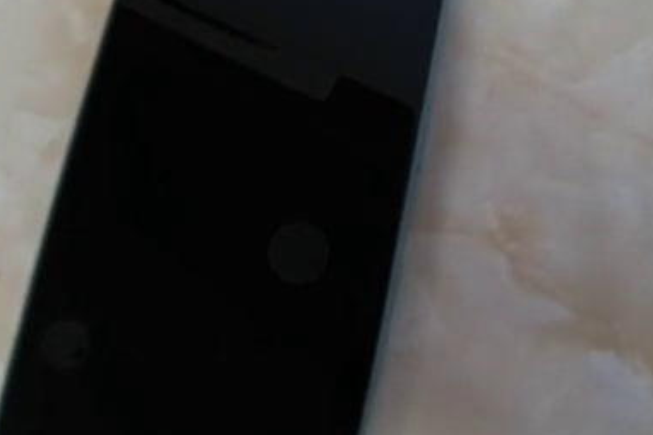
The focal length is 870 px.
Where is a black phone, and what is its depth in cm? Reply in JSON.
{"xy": [189, 381], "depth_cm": 16.1}
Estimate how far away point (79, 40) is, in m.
0.194
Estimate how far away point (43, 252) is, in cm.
17.2
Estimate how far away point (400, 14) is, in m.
0.180
